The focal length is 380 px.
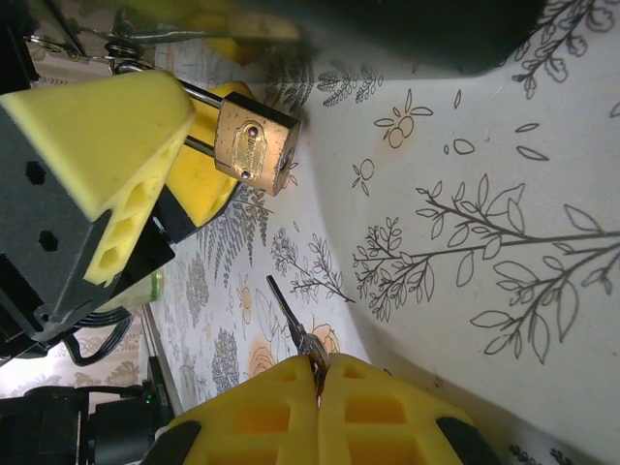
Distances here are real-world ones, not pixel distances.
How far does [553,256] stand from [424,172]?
0.105 ft

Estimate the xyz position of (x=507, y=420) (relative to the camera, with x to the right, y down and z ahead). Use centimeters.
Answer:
(3.3, 3.2, 6.4)

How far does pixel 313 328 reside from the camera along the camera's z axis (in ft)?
0.407

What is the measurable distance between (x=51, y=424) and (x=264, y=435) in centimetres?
38.5

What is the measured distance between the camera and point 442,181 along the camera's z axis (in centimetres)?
7.8

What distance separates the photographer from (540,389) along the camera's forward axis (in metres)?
0.059

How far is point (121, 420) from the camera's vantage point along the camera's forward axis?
0.370 m

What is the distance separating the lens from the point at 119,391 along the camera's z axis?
0.397m

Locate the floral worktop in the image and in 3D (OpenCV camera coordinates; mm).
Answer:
[465, 145], at (29, -17, 73)

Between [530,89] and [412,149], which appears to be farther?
[412,149]

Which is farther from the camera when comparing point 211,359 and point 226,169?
point 211,359

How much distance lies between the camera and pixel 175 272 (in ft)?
1.182

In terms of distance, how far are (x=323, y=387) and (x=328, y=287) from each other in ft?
0.146

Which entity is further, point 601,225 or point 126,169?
point 126,169

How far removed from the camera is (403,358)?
0.087 meters

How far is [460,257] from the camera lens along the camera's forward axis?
0.240ft

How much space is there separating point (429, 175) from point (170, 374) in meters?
0.379

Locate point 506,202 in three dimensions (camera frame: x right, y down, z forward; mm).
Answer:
(33, -5, 65)
